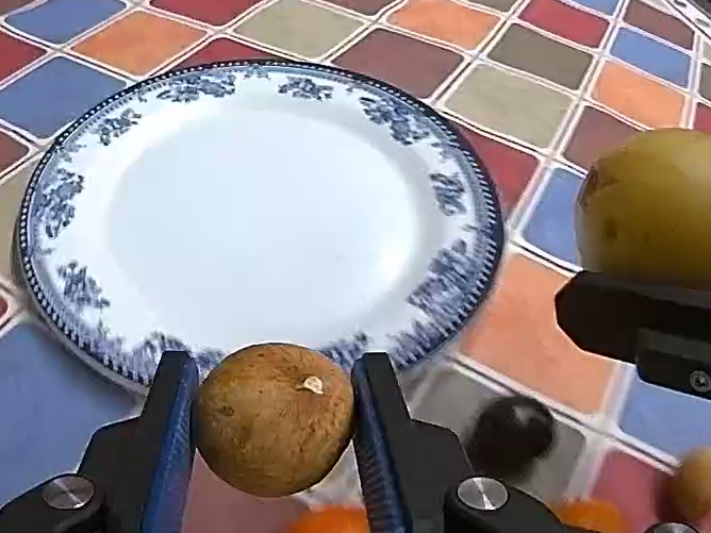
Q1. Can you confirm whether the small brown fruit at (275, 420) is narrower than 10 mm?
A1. No

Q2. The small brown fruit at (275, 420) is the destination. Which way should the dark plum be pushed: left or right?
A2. Left

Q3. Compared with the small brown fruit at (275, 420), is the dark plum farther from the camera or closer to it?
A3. Farther

